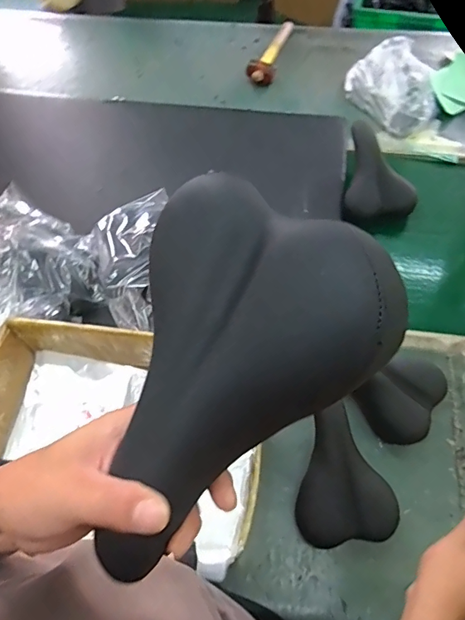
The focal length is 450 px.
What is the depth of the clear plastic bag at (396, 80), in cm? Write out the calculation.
Opposite edges: (367, 53), (427, 125)
True size across the line of sight ≈ 25.2 cm
Size in the image = √((427 - 367)² + (125 - 53)²) = 94 px
Depth = focal length × true size / size in the image = 450 × 25.2 / 94 = 120.6 cm
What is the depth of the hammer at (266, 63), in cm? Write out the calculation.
Opposite edges: (286, 21), (260, 86)
True size across the line of sight ≈ 20.8 cm
Size in the image = √((286 - 260)² + (86 - 21)²) = 70 px
Depth = focal length × true size / size in the image = 450 × 20.8 / 70 = 133.7 cm
